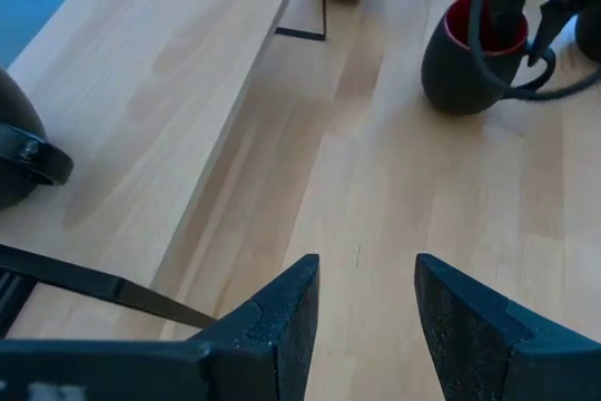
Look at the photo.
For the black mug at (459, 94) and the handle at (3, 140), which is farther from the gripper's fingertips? The black mug.
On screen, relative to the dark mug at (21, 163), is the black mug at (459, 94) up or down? Up.
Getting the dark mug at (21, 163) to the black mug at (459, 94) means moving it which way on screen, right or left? Right.
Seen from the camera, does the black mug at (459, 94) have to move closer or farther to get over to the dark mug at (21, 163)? Closer.
